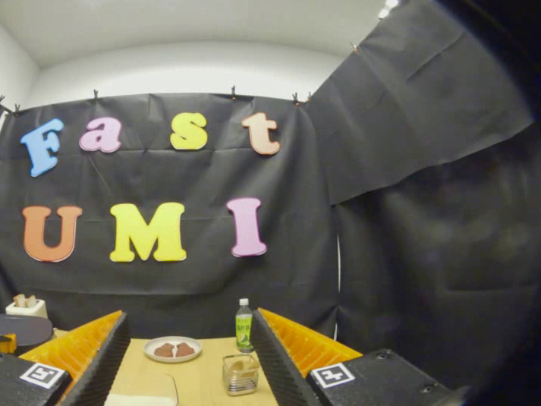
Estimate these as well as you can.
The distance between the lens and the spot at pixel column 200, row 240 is 107.9 centimetres.
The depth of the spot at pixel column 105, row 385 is 6.2 centimetres.
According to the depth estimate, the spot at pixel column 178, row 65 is 168.2 centimetres from the camera.
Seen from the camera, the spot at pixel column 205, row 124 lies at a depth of 123.8 centimetres.
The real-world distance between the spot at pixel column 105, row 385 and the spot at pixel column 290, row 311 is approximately 113.7 centimetres.
